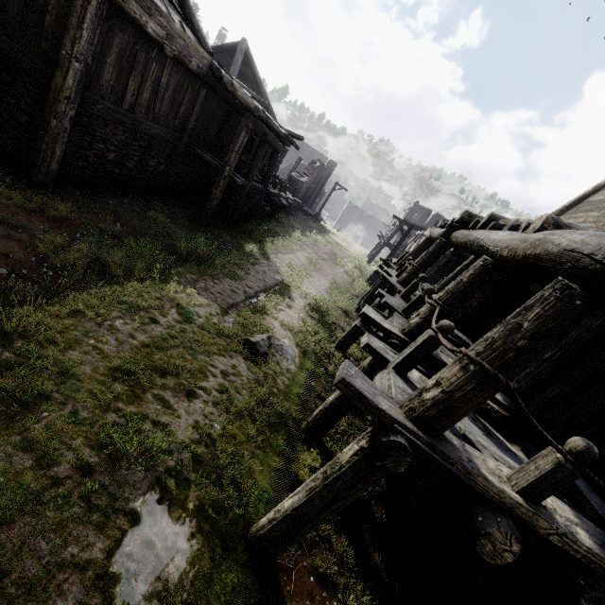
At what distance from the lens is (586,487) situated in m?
3.96

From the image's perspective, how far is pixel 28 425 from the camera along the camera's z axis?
3404 mm

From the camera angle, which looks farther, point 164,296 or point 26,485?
point 164,296

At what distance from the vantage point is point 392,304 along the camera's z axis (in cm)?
655

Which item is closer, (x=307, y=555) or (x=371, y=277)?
(x=307, y=555)

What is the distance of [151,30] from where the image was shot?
328 inches

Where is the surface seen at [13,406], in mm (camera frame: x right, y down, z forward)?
(-3319, 1190, 3477)

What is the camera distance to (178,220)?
1140cm

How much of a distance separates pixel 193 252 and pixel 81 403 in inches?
240

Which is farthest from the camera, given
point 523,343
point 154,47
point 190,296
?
point 154,47

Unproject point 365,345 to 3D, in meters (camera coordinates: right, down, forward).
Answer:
(0.88, 0.60, 4.24)

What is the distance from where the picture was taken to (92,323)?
508 centimetres

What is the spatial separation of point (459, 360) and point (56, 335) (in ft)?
17.6

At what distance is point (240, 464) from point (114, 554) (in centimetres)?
183

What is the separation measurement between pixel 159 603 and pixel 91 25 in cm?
1053

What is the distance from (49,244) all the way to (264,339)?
478cm

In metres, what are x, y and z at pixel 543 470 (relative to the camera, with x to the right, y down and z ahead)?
(2.08, 1.45, 2.61)

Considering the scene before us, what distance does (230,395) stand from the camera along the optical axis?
5477 mm

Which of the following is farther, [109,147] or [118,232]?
[109,147]

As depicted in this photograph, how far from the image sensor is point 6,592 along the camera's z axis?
7.83 ft

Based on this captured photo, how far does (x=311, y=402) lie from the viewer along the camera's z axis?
6.86m

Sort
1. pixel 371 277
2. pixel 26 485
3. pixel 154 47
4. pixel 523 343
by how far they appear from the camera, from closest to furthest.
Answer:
pixel 523 343
pixel 26 485
pixel 154 47
pixel 371 277

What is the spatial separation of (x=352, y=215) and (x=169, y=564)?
52557mm
